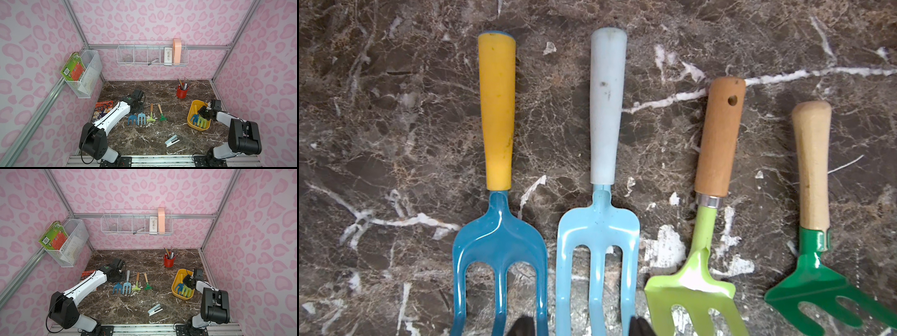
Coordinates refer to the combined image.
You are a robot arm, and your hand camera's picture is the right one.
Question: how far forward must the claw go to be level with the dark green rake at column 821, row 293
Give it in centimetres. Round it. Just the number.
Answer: 9

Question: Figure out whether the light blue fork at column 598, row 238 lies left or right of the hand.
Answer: right

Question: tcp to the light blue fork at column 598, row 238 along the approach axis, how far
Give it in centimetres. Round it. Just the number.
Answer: 10

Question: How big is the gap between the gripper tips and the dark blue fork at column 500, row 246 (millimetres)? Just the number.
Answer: 125

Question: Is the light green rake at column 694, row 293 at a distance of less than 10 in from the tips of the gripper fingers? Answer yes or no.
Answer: yes

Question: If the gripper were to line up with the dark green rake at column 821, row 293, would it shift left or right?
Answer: right

